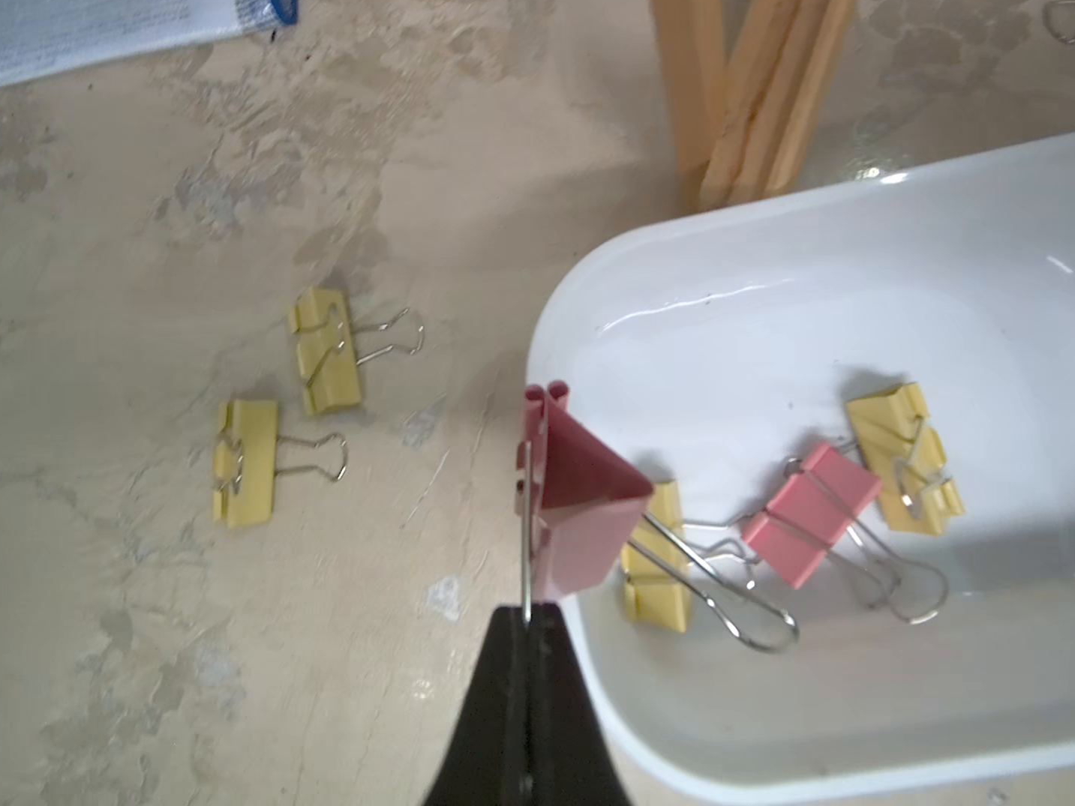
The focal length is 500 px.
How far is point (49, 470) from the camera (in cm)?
23.8
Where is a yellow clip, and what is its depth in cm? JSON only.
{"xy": [902, 447], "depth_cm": 19.1}
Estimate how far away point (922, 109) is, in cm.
22.2
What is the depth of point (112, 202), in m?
0.25
